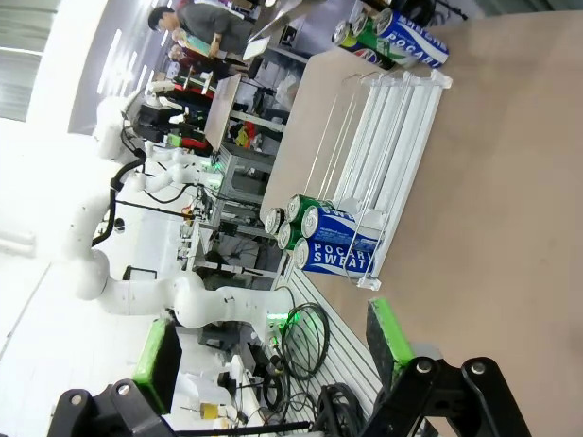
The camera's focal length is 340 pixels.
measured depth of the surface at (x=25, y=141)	3.5 metres
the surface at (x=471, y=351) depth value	0.4 metres
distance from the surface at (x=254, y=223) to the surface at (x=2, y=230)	3.5 metres
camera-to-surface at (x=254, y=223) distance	3.2 metres
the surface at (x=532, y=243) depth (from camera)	0.3 metres
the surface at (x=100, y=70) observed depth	4.1 metres
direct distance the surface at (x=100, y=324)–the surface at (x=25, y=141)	2.6 metres
